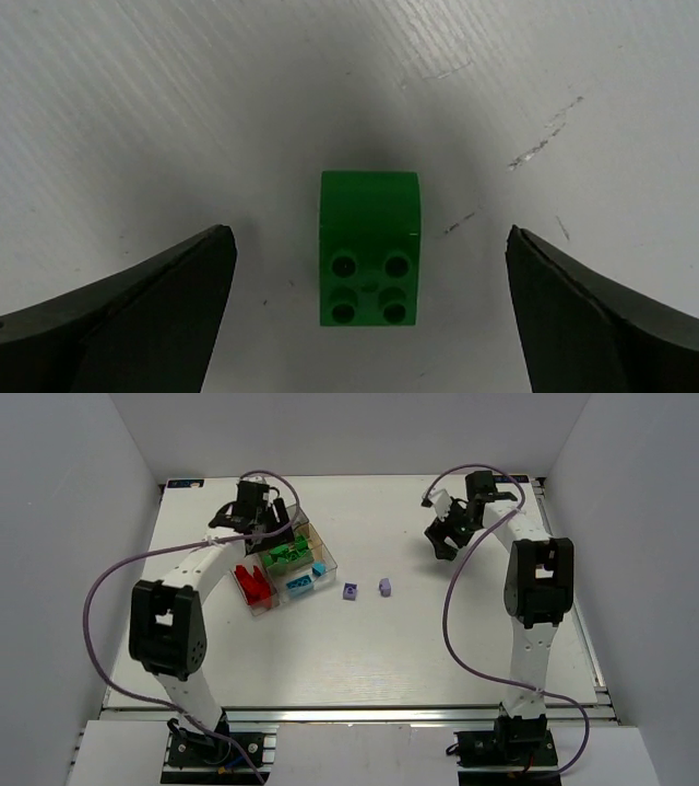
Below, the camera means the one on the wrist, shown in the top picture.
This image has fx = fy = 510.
fingertip-to-lone green lego near (369, 248) distance: 0.9cm
